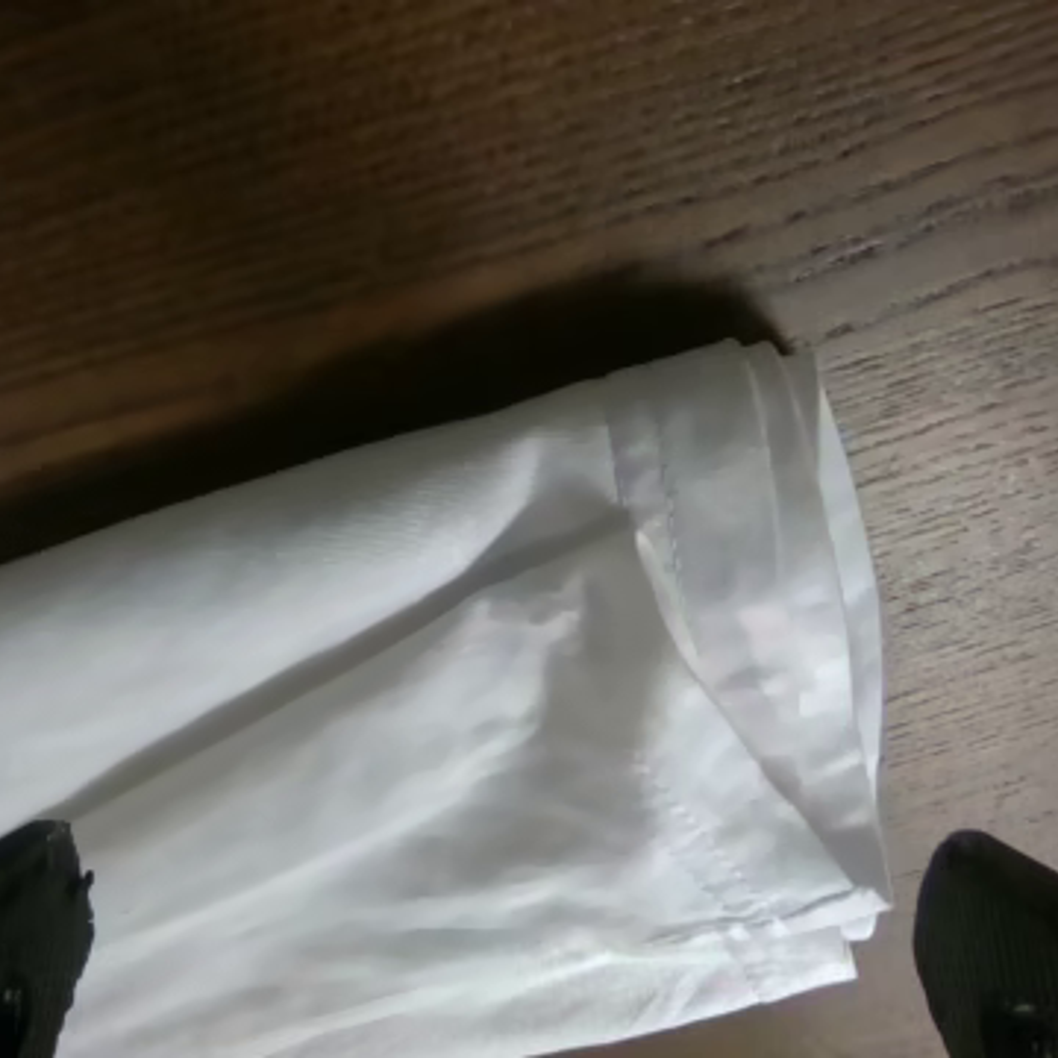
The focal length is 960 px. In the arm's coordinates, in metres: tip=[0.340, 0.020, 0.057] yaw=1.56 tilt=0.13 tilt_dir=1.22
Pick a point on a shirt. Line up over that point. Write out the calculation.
Shirt: at (451, 768)
Going straight down, the gripper lands at: (464, 624)
Offset right in the image ~ -0.002 m
Offset up in the image ~ -0.025 m
Image right, in the arm's axes = (cos(yaw), sin(yaw)) = (cos(1.56), sin(1.56)) = (0.011, 1.000)
Image up, in the arm's axes = (-sin(yaw), cos(yaw)) = (-1.000, 0.011)
Move = offset right * image right + offset up * image up = -0.002 * (0.011, 1.000) + (-0.025) * (-1.000, 0.011) = (0.025, -0.002) m
Target = tip + move = (0.340, 0.020) + (0.025, -0.002) = (0.365, 0.018) m
Length of the move = sqrt(0.025**2 + (-0.002)**2) = 0.025 m
Lined up to begin with (within 0.02 m)? 0.025 >= 0.02, so no
